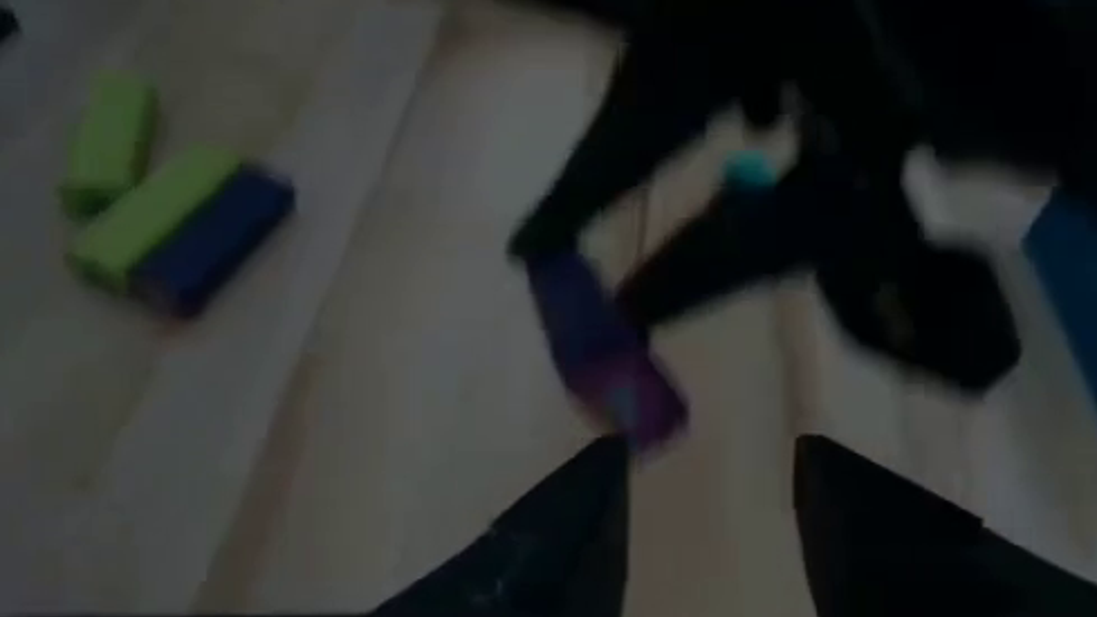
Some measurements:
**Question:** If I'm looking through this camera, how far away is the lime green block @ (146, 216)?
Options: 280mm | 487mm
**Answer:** 280mm

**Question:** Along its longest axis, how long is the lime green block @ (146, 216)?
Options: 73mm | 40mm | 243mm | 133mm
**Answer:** 73mm

